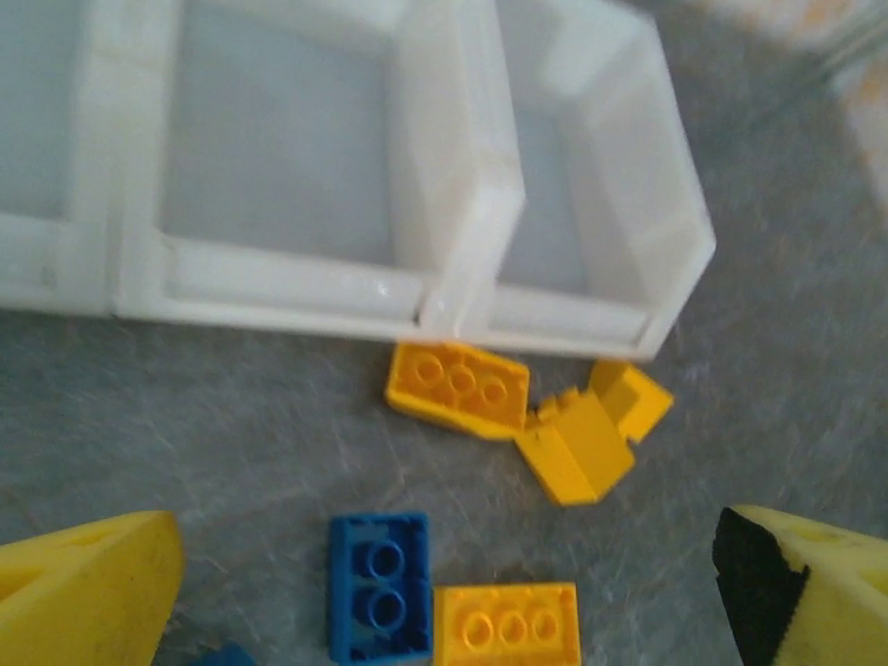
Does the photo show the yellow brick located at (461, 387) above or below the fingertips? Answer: Above.
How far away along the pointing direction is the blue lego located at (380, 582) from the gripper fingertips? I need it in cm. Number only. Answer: 6.6
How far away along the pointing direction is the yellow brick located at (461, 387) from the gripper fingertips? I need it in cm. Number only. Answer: 13.3
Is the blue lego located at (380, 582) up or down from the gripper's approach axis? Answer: down
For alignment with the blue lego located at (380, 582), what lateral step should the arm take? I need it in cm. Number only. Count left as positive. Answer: 2.2
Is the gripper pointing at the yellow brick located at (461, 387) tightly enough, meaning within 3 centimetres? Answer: No.
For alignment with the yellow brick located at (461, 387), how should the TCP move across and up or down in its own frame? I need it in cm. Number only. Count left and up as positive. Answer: (-0.7, -5.1)
